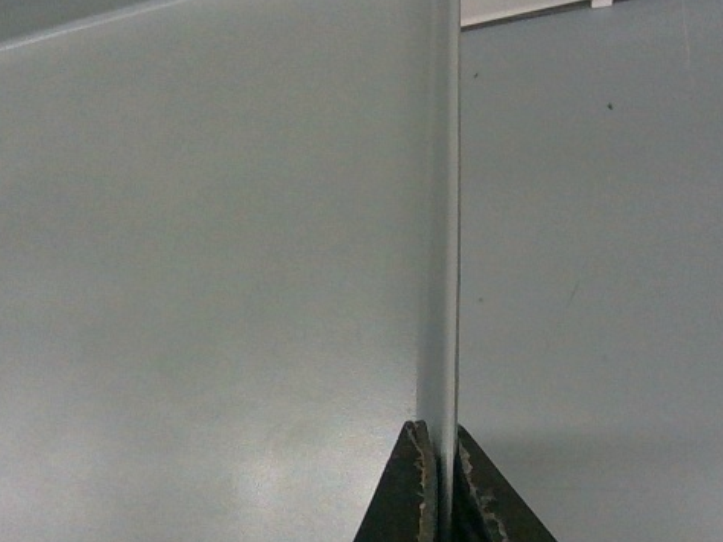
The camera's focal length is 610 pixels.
Along the camera's viewing axis, the tray at (148, 309) is 5 inches out.
The distance from the camera to pixel (28, 43) exceeds that to pixel (131, 238) by 2 inches.
Given pixel (427, 493) and pixel (385, 275), the farther one from the lens is pixel (385, 275).
